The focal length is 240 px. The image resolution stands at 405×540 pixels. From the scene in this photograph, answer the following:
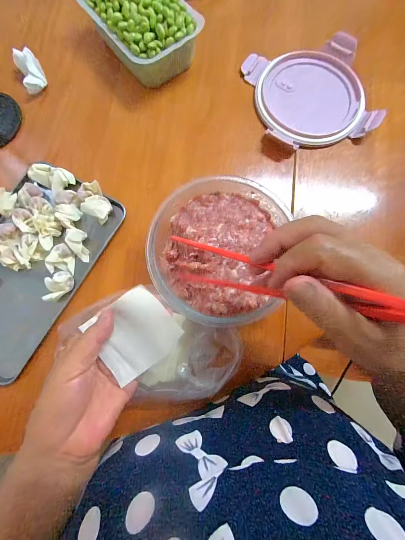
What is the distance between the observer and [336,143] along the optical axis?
0.36 metres

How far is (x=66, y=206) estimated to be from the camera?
31.5 cm

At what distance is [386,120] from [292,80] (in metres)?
0.16

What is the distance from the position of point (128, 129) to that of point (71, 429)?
1.273 feet

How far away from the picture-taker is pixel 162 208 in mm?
264

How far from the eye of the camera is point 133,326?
226 mm

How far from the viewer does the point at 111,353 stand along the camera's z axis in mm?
224

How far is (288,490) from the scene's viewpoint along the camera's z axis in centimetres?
17.5

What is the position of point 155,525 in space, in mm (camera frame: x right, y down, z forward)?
(-34, 182, 171)

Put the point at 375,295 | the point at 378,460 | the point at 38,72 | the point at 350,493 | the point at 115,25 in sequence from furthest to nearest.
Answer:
the point at 38,72
the point at 115,25
the point at 378,460
the point at 350,493
the point at 375,295

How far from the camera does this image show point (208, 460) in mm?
207

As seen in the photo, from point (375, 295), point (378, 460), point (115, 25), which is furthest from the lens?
point (115, 25)

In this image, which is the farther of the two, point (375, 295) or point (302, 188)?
point (302, 188)

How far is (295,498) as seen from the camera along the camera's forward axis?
170 mm

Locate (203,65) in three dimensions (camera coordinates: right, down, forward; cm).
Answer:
(0.1, -32.9, 38.6)

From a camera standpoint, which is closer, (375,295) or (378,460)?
(375,295)

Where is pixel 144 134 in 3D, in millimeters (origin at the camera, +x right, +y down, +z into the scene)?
(-90, -208, 368)

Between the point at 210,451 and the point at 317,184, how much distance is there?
35.7 cm

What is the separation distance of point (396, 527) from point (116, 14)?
592 mm

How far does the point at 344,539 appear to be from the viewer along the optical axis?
14.9 cm

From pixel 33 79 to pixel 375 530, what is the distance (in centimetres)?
61.4

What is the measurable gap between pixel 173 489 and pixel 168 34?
1.680 feet

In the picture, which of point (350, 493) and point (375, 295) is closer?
point (375, 295)
